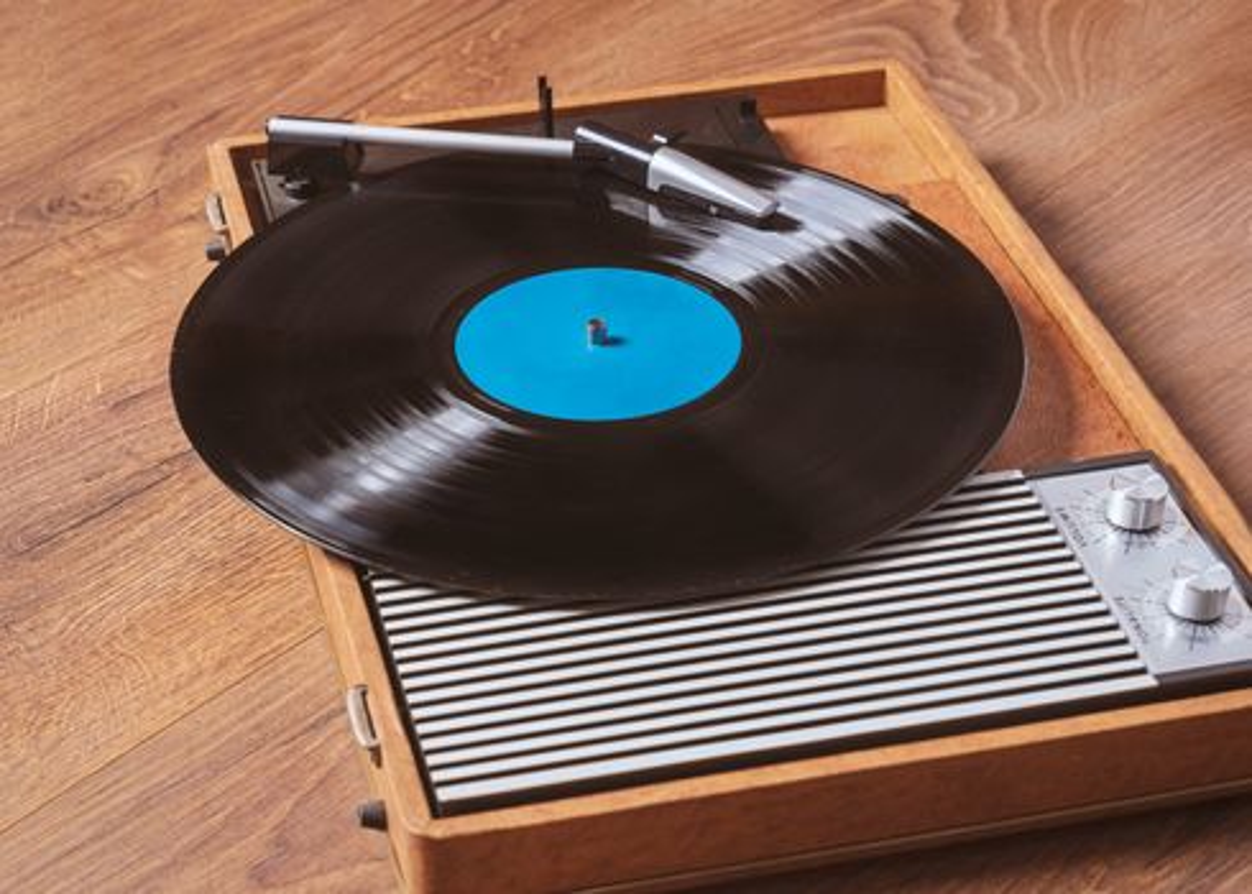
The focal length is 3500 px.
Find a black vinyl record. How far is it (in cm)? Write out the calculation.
Position in the image: (594, 494)
Opposite edges: (172, 379), (1023, 371)
Apparent size = √((1023 − 172)² + (379 − 371)²) = 851 px
Physical size ≈ 29.5 cm
Distance = focal length × physical size ÷ apparent size = 3500 × 29.5 ÷ 851 = 121.3 cm
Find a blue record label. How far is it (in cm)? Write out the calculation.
Position in the image: (599, 343)
Opposite edges: (456, 346), (742, 340)
Apparent size = √((742 − 456)² + (346 − 340)²) = 286 px
Physical size ≈ 10.1 cm
Distance = focal length × physical size ÷ apparent size = 3500 × 10.1 ÷ 286 = 123.6 cm
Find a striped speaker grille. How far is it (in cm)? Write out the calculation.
Position in the image: (757, 660)
Opposite edges: (404, 706), (1102, 606)
Apparent size = √((1102 − 404)² + (706 − 606)²) = 705 px
Physical size ≈ 22.4 cm
Distance = focal length × physical size ÷ apparent size = 3500 × 22.4 ÷ 705 = 111.2 cm
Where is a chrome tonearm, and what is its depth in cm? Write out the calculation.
Position in the image: (532, 146)
Opposite edges: (272, 121), (772, 203)
Apparent size = √((772 − 272)² + (203 − 121)²) = 507 px
Physical size ≈ 19.3 cm
Distance = focal length × physical size ÷ apparent size = 3500 × 19.3 ÷ 507 = 133.2 cm
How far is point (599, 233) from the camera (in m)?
1.310
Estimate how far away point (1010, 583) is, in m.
1.147
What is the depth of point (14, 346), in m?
1.387
